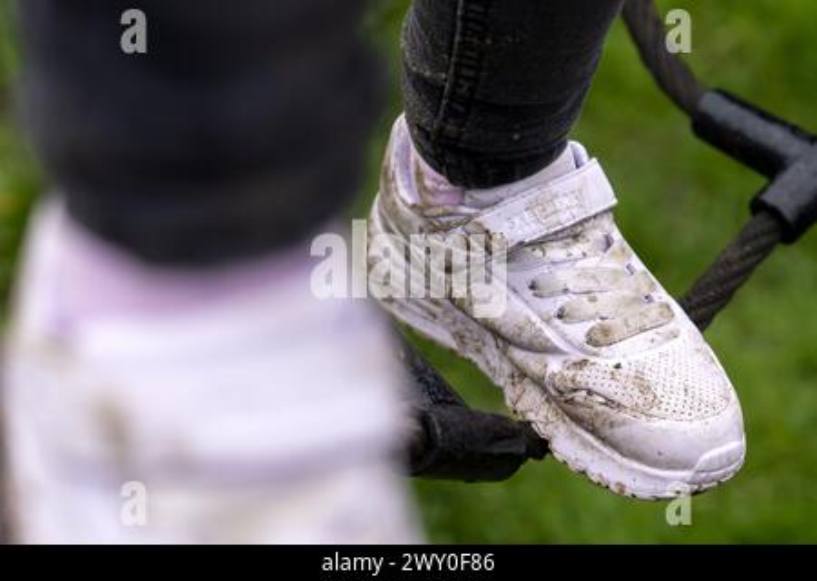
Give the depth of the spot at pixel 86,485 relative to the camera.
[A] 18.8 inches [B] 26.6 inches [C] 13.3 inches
B
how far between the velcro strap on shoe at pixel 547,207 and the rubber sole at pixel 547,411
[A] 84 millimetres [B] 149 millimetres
A
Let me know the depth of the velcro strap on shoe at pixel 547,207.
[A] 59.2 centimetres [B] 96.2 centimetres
B
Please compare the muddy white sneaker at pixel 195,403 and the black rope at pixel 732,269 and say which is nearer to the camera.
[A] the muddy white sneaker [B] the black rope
A
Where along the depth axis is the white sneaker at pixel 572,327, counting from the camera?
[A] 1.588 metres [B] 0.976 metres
B
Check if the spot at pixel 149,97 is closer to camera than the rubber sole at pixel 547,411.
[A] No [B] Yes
B
